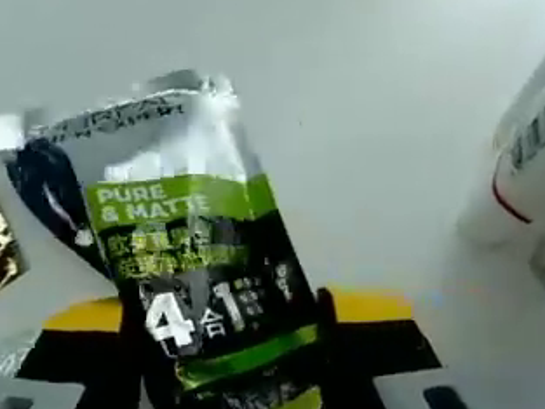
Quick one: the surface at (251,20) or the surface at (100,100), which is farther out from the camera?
The surface at (251,20).
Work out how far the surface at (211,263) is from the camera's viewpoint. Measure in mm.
I'd estimate 101 mm.
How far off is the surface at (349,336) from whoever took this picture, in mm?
Approximately 88 mm.
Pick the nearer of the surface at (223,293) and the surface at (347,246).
Looks like the surface at (223,293).
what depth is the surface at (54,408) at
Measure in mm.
Around 57 mm.
